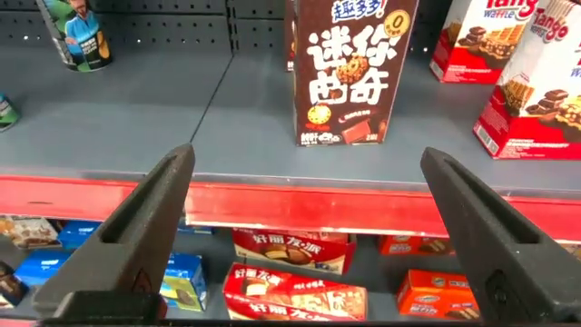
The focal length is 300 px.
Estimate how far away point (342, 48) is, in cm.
23.8
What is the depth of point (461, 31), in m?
0.35
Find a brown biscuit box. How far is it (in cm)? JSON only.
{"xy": [354, 32], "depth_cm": 23.0}
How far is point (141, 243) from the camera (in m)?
0.08
